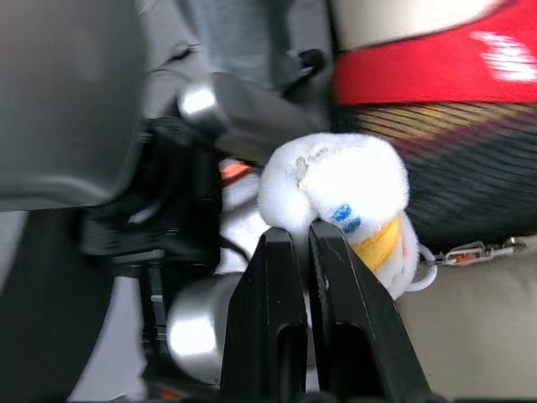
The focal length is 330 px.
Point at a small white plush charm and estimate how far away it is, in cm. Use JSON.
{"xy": [336, 197], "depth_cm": 9.4}
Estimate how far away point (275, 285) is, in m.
0.069
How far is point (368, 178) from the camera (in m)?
0.096
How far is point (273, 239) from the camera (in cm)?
8.5
